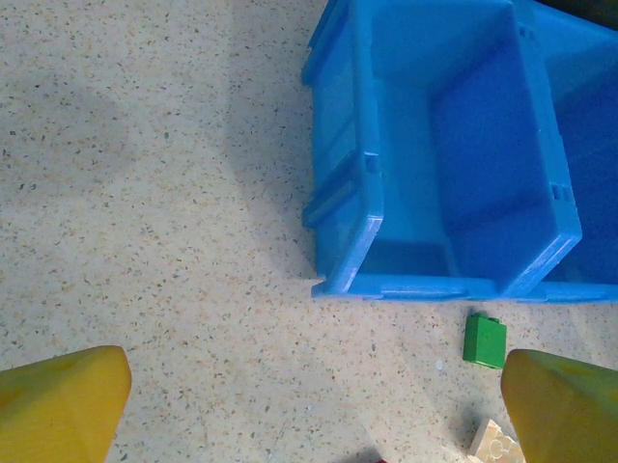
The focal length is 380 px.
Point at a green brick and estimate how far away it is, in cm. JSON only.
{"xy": [483, 340], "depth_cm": 32.1}
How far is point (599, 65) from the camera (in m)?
0.36
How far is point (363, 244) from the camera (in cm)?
21.5
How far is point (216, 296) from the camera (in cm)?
27.1
